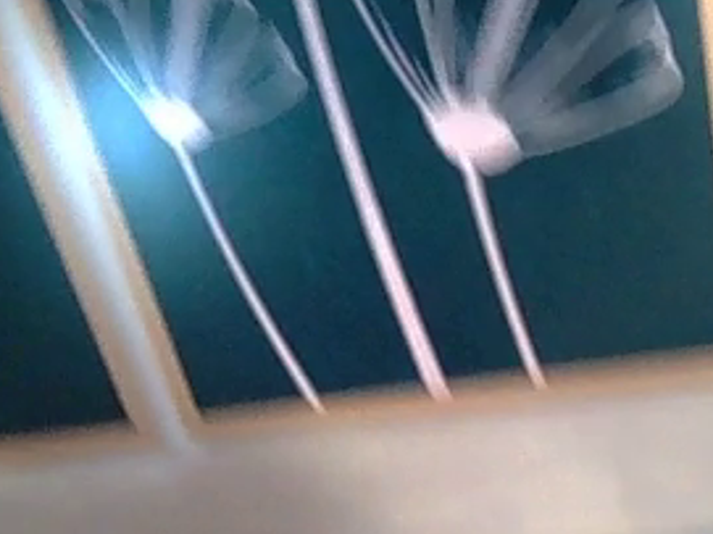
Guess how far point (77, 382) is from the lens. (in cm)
It's 63.0 centimeters away.
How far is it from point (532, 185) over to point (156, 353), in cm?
Around 23.6 centimeters.
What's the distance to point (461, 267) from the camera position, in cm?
Its depth is about 54.0 centimeters.
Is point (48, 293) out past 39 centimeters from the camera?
yep
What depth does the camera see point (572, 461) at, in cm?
Maybe 56.1 centimeters.
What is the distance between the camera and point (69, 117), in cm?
Somewhere near 57.0 centimeters.
